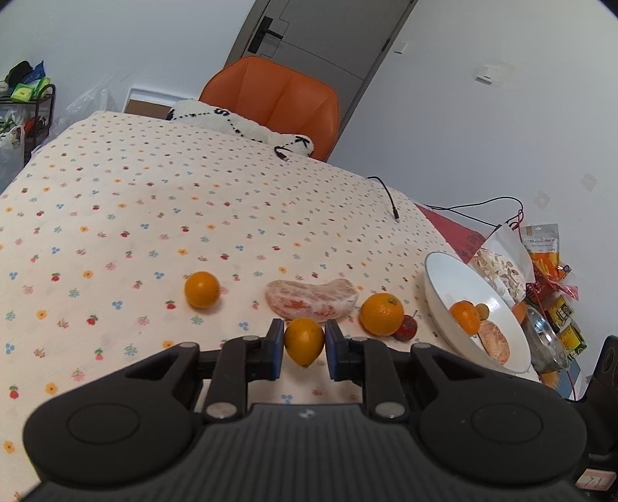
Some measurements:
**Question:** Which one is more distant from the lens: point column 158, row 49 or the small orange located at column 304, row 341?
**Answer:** It would be point column 158, row 49.

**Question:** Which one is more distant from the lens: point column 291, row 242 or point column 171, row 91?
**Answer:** It would be point column 171, row 91.

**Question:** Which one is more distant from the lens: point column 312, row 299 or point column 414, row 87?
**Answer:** It would be point column 414, row 87.

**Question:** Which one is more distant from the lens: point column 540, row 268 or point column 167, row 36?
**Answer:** It would be point column 167, row 36.

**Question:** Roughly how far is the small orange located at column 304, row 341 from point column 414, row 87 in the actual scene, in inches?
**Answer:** Around 63.8 in, point to point.

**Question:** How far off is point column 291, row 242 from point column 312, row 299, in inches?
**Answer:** Best guess: 3.9 in.

